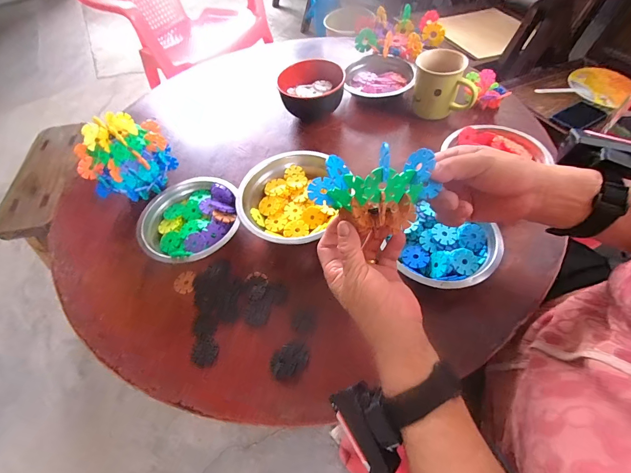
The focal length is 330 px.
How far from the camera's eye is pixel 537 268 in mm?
416

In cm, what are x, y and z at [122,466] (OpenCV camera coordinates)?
(-45.9, 54.8, 78.0)

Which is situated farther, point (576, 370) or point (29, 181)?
point (29, 181)

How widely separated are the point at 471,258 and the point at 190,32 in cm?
129.1

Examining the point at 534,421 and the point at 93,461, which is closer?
the point at 534,421

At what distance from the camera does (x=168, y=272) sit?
442 millimetres

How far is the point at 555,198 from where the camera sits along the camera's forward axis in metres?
0.299

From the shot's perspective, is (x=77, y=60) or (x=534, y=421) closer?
(x=534, y=421)

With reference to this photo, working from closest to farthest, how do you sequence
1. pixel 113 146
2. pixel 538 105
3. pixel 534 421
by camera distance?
pixel 534 421 < pixel 113 146 < pixel 538 105

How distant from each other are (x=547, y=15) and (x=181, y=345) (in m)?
1.168

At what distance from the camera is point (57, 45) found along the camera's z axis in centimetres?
183.9

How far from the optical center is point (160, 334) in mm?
398

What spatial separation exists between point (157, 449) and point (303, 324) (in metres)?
0.689

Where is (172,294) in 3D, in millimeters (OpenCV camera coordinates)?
(-187, 76, 428)

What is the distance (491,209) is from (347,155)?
0.927ft

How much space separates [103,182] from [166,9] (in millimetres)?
1062

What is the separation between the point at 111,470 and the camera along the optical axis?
775 millimetres

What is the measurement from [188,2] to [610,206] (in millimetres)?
2288

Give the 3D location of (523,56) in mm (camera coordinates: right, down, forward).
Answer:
(680, -588, 1075)

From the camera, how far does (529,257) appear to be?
423 mm

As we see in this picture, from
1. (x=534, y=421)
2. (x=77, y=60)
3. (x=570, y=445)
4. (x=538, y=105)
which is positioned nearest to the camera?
(x=570, y=445)

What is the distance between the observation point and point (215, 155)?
58.0 cm

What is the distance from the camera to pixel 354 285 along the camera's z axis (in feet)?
0.944
